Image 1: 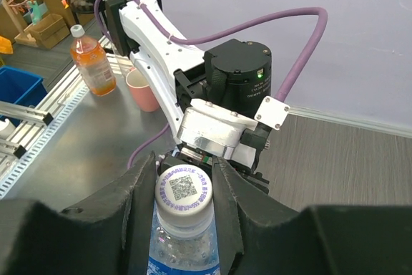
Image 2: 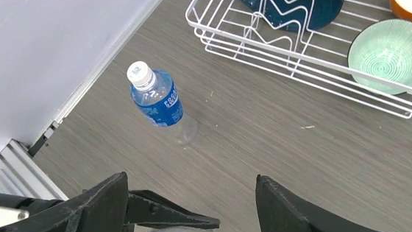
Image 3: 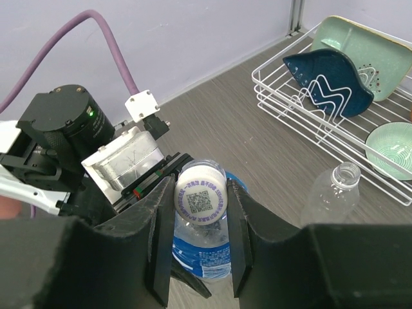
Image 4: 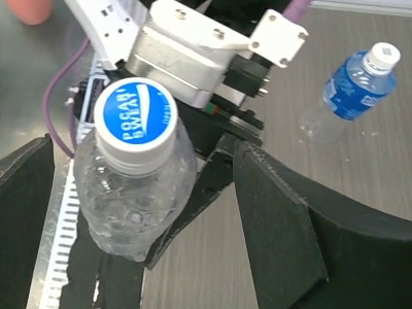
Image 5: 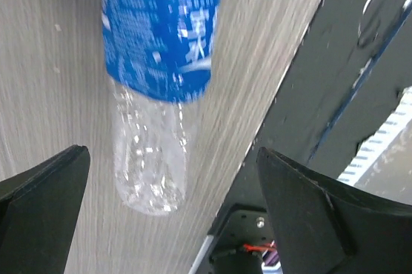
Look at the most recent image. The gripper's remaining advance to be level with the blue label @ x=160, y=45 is 4.0cm.
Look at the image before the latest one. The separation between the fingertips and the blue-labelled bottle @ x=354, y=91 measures 40.9cm.
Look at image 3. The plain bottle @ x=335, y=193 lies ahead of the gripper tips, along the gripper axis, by 9.0cm.
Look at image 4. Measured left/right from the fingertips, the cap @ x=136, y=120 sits 0.2cm left.
